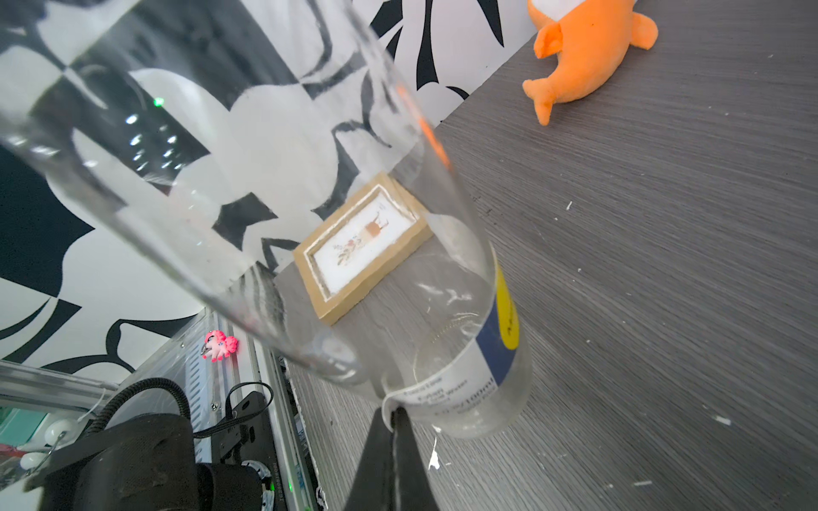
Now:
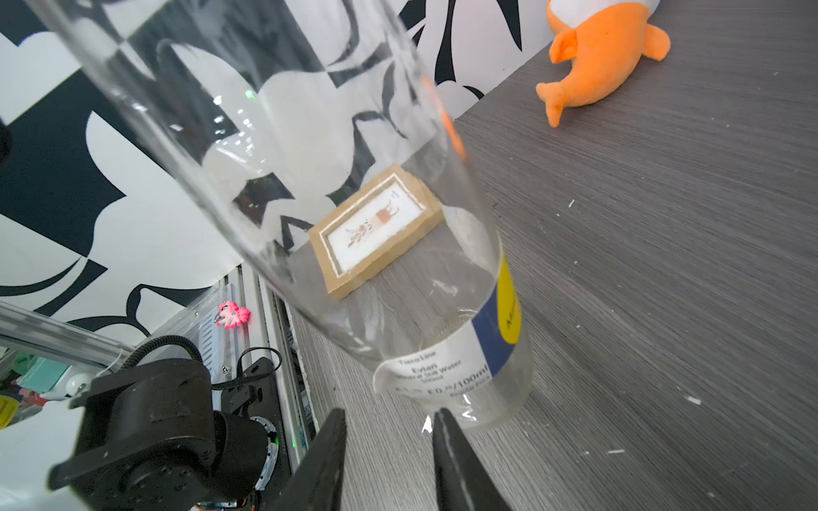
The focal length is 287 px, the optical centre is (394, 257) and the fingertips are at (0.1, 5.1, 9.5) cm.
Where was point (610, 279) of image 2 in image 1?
[618, 287]
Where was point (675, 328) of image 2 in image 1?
[693, 339]
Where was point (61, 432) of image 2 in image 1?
out of view
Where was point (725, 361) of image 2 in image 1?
[752, 373]
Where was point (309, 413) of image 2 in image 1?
[306, 449]
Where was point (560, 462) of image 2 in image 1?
[582, 498]
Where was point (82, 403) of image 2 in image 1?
[40, 483]
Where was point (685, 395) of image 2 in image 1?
[713, 415]
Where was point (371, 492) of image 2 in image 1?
out of view
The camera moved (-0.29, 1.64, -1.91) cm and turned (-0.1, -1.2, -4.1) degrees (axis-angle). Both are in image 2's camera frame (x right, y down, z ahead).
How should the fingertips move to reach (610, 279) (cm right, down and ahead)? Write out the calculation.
Same point in image 1: (618, 287)
Lens distortion: small
With the camera's turn undone = (618, 287) rotated by (0.1, 1.2, 4.1) degrees = (625, 303)
Shift in y = 303 - 279 = 24 px
Pixels from centre = 303 - 257 = 46 px
Depth = (focal length × move down - pixels from centre × move ahead) / shift = (287 × 1.64 - 46 × (-1.91)) / 24 = (470.68 - (-87.86)) / 24 = 558.54 / 24 = 23.3 cm
Right of the camera ≈ 17.7 cm
Down from the camera ≈ 1.7 cm
From the fingertips = (right, down, depth) - fingertips = (17.7, 1.7, 23.3) - (0.1, 5.1, 9.5) = (17.6, -3.4, 13.8) cm
Between the fingers? no
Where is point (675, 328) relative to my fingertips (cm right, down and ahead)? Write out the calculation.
Same point in image 1: (693, 339)
Lens distortion: small
With the camera's turn undone = (693, 339) rotated by (0.1, 1.2, 4.1) degrees = (699, 362)
Shift in y = 362 - 328 = 34 px
Pixels from centre = 362 - 257 = 105 px
Depth = (focal length × move down - pixels from centre × move ahead) / shift = (287 × 1.64 - 105 × (-1.91)) / 34 = (470.68 - (-200.55)) / 34 = 671.23 / 34 = 19.7 cm
Right of the camera ≈ 19.4 cm
Down from the camera ≈ 4.6 cm
From the fingertips = (right, down, depth) - fingertips = (19.4, 4.6, 19.7) - (0.1, 5.1, 9.5) = (19.3, -0.5, 10.2) cm
Between the fingers? no
